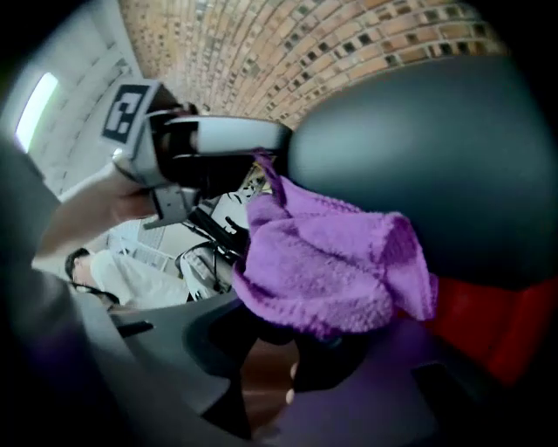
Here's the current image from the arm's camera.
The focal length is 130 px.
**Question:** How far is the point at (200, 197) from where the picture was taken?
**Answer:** I'd estimate 12.2 cm.

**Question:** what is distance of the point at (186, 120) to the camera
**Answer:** Approximately 7.2 cm.

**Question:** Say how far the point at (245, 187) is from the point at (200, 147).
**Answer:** Around 225.3 cm, point to point.

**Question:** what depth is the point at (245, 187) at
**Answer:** Around 221.3 cm.

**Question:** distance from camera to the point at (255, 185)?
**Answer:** That's 218.3 cm.

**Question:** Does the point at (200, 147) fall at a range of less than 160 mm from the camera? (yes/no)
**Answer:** yes

